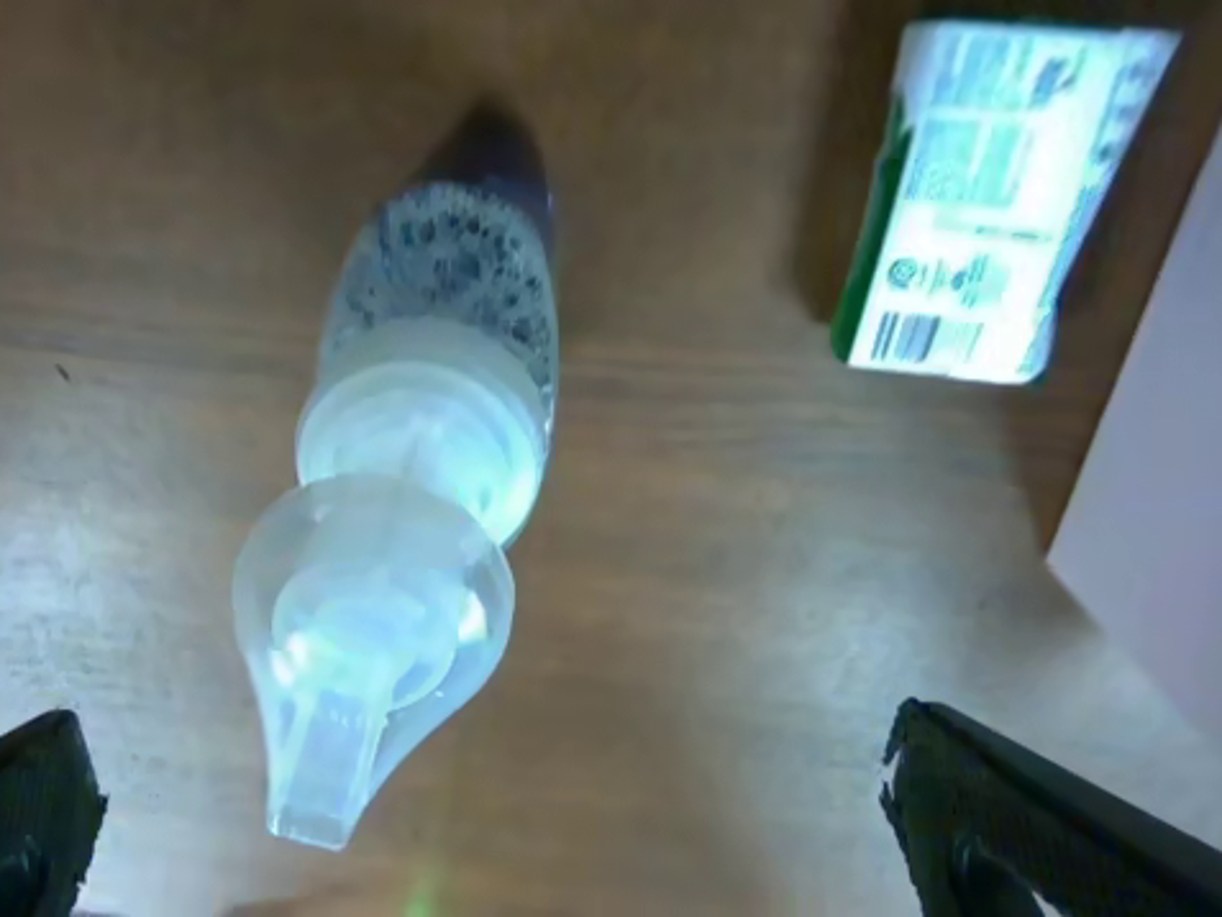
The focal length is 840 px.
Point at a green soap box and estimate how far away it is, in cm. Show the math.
Location: (974, 201)
Opposite edges: (877, 158), (1101, 213)
Size in the image = √((1101 − 877)² + (213 − 158)²) = 231 px
Physical size ≈ 5.5 cm
Depth = focal length × physical size / size in the image = 840 × 5.5 / 231 = 20.0 cm
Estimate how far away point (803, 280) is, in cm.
24.4
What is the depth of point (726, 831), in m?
0.353
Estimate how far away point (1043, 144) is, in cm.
19.5
